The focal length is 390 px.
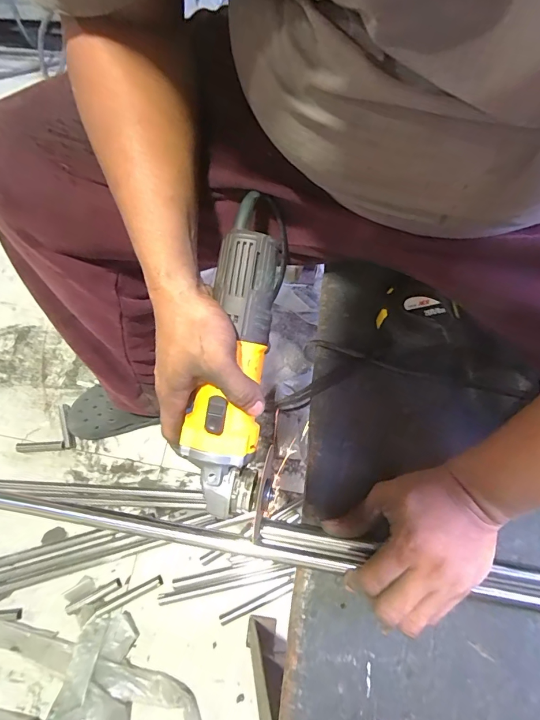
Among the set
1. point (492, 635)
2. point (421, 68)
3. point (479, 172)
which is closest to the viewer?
point (421, 68)

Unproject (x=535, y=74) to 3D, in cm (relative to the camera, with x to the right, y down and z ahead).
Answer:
(12.4, -13.3, 18.4)

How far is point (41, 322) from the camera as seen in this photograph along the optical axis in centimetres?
95.1

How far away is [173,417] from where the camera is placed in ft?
1.18

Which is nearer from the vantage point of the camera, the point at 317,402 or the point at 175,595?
the point at 317,402

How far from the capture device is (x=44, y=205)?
1.298ft

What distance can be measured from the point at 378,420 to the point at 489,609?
195 millimetres

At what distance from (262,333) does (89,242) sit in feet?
0.75

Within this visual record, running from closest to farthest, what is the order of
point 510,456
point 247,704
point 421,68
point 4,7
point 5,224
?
point 421,68 → point 510,456 → point 5,224 → point 247,704 → point 4,7

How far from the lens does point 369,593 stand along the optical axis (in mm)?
321

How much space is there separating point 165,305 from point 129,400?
1.361ft

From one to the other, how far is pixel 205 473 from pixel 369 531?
0.16 meters

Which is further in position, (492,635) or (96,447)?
(96,447)

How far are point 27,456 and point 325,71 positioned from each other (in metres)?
0.89

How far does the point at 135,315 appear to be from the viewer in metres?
0.55

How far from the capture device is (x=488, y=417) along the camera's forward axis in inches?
16.78

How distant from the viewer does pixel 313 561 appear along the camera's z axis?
0.38m

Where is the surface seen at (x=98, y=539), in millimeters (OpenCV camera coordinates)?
(-334, 348, 764)

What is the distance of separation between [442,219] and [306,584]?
1.140 feet

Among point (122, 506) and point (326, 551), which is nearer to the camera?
point (326, 551)

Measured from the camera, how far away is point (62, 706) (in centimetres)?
65.3

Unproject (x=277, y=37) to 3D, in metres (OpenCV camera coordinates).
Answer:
(0.005, -0.216, 0.263)

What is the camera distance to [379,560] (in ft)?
1.07
